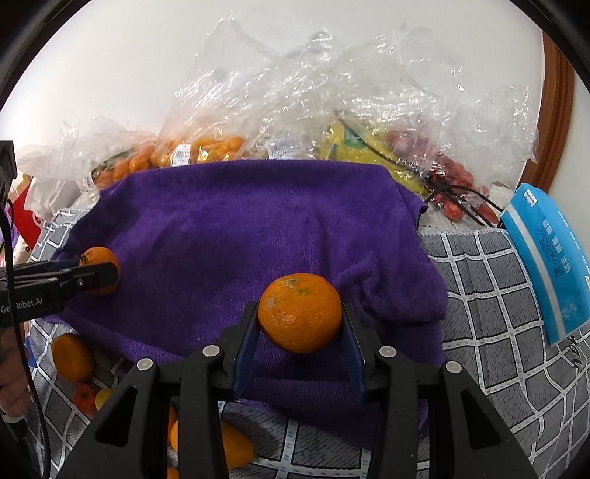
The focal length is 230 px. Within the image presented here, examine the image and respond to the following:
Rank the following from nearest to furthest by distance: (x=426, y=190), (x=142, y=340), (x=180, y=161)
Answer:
(x=142, y=340), (x=426, y=190), (x=180, y=161)

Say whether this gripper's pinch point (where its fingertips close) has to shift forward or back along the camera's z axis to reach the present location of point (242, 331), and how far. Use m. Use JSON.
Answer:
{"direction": "back", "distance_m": 0.041}

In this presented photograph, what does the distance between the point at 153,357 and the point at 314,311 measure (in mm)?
87

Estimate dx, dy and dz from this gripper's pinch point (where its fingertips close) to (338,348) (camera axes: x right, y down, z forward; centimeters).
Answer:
(2.2, 2.0, -0.8)

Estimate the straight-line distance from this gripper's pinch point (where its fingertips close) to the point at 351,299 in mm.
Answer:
36

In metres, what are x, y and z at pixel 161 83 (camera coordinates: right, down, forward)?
(-0.251, -0.304, 0.271)

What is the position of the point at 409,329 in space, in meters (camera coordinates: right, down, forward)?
(0.061, 0.044, 0.111)

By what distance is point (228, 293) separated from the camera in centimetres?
15.3

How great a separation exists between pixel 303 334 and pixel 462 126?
320mm

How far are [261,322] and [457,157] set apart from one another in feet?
0.918

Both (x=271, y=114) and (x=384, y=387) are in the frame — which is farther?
(x=271, y=114)

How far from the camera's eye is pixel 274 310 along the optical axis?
0.099m

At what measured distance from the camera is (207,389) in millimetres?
55

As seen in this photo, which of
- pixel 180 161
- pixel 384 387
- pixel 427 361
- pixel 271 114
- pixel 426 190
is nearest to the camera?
pixel 384 387

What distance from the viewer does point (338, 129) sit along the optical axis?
0.764 ft

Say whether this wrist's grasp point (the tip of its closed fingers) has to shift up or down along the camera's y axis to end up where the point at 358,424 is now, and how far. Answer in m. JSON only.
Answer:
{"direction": "down", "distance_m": 0.047}

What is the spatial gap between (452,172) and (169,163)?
397mm

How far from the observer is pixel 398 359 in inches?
2.72

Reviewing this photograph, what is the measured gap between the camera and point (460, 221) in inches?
7.84

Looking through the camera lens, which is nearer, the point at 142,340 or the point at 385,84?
the point at 142,340

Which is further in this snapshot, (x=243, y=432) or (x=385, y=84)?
(x=385, y=84)

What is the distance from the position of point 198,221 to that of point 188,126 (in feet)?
0.617

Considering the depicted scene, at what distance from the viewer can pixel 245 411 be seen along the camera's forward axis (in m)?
0.100

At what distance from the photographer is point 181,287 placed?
15.7 centimetres

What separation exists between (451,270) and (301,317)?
0.145m

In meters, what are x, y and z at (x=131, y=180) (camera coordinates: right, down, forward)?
(-0.225, -0.094, 0.234)

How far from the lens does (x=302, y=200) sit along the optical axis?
0.221 m
